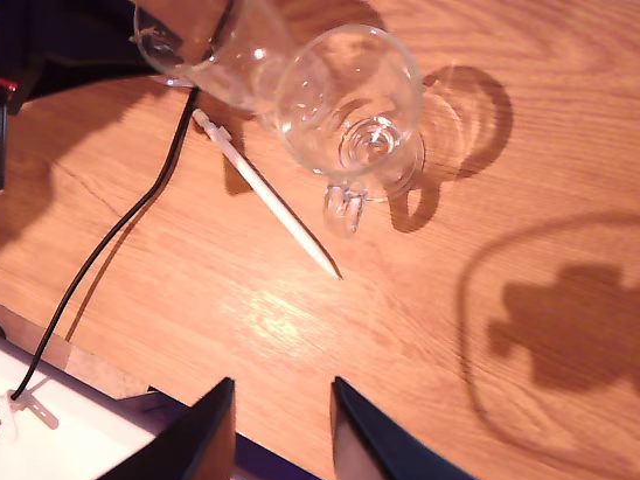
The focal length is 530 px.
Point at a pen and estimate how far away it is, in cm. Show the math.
Location: (266, 193)
Endpoints: (196, 109), (339, 277)
Size in pixels = √((339 − 196)² + (277 − 109)²) = 221 px
True size ≈ 15.1 cm
Depth = focal length × true size ÷ size in pixels = 530 × 15.1 ÷ 221 = 36.2 cm
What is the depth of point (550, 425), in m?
0.302
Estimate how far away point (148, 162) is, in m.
0.381
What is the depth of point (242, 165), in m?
0.353
